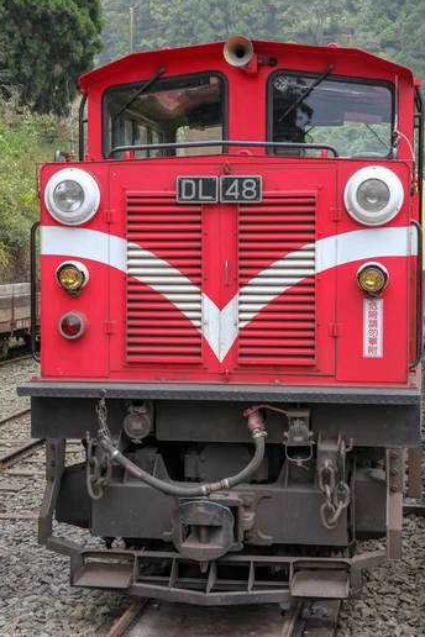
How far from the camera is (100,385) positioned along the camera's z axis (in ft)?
16.9

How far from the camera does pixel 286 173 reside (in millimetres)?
5139

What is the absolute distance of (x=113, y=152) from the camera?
19.0 ft

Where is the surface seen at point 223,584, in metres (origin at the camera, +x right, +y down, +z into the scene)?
(0.06, 1.48, 5.10)

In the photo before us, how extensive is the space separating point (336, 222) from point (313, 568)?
1914 mm

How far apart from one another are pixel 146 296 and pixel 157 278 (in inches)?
4.9

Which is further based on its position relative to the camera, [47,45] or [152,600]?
[47,45]

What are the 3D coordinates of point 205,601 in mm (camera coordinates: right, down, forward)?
(-36, 1510, 4874)

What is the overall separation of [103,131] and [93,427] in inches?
85.6

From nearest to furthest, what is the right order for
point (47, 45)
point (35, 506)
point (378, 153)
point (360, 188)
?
point (360, 188) → point (378, 153) → point (35, 506) → point (47, 45)

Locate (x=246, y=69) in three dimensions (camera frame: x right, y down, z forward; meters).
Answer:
(0.22, -1.59, 5.81)

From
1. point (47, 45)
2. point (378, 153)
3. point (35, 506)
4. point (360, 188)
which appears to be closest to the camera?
point (360, 188)

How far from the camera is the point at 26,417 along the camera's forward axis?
12.2 m

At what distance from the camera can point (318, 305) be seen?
5.11m

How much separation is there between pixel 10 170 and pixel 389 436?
2137 cm

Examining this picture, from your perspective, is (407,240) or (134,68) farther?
(134,68)

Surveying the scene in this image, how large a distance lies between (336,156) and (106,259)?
1477 millimetres

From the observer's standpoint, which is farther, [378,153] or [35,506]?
[35,506]

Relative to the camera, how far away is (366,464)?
5451 millimetres

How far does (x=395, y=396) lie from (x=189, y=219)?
1.52 m

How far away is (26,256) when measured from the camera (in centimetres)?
2243

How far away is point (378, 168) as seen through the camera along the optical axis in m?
5.00

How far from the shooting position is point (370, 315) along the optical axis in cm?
508
